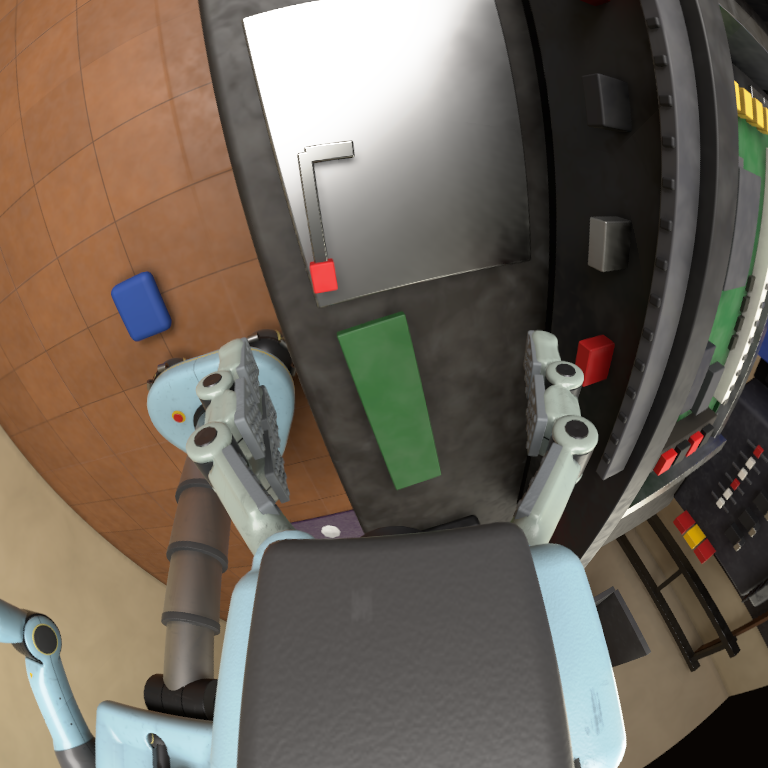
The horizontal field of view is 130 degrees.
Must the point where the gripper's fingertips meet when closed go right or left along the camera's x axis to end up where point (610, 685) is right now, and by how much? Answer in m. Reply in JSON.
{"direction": "right", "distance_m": 0.031}

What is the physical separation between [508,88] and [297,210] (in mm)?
260

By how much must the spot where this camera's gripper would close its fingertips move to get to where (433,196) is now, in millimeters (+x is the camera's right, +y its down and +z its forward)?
(46, -180, 159)

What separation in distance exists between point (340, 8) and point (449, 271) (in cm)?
31.1

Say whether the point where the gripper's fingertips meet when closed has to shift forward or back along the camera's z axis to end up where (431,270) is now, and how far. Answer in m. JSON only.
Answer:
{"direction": "forward", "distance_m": 0.206}

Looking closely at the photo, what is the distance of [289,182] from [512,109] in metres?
0.246

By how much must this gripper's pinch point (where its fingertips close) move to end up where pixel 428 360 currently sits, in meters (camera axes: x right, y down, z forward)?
(0.053, -0.020, 0.281)

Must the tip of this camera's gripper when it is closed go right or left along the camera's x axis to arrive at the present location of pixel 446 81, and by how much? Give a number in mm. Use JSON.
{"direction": "right", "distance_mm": 57}

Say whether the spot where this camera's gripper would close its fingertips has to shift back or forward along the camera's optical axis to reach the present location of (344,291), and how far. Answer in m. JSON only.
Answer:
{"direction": "forward", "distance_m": 0.201}

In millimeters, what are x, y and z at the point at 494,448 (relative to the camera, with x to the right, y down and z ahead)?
(191, 111, 557)

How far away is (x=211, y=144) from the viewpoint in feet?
2.371

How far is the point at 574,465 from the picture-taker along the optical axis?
0.085m

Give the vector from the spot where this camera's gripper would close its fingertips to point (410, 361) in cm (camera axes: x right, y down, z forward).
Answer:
(2.8, -1.8, 26.2)

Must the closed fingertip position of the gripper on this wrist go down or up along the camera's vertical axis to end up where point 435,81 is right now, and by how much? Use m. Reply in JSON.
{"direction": "up", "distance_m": 0.283}

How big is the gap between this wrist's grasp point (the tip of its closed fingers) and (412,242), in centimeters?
23.1

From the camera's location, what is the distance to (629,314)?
0.245 metres

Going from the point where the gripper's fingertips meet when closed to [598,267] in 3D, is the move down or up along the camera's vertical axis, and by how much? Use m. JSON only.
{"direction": "up", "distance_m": 0.087}

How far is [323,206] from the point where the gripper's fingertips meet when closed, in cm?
22.6

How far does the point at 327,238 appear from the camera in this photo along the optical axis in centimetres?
31.1

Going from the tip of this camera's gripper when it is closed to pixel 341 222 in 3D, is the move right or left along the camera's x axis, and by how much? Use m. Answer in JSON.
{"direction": "left", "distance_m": 0.045}
